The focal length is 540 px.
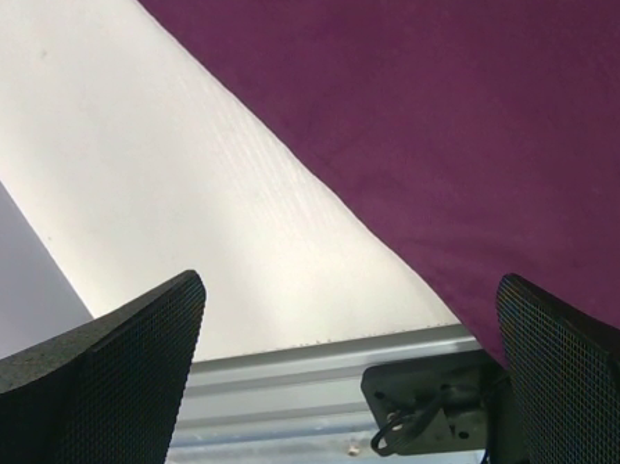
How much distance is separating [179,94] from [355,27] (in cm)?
9.2

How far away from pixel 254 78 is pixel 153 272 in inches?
5.58

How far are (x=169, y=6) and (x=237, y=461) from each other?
1.019ft

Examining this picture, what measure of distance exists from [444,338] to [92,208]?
0.210 m

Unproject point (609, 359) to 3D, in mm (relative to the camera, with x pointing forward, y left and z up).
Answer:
(83, -48, -20)

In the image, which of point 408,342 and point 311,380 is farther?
point 311,380

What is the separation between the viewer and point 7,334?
0.361 metres

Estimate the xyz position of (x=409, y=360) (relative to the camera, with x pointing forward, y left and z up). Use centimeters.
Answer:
(31.7, -5.9, -7.5)

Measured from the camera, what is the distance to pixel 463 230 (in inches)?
10.11

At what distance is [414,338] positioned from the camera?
304 mm

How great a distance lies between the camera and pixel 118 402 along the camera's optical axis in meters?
0.099

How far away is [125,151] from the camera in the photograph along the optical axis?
285 mm

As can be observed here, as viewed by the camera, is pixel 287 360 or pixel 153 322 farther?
pixel 287 360

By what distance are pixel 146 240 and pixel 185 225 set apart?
0.096 feet

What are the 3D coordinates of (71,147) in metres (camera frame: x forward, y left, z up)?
(0.292, 0.125, 0.045)

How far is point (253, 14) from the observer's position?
22.7 centimetres

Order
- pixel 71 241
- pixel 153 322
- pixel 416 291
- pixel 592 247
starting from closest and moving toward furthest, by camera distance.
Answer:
pixel 153 322, pixel 592 247, pixel 416 291, pixel 71 241

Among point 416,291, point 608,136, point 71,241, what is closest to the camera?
point 608,136

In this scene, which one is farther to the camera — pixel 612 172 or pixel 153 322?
pixel 612 172

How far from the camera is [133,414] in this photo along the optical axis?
106 mm

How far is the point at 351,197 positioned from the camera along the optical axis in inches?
10.31

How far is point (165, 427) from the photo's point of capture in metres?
0.123

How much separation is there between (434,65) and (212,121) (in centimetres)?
10.8
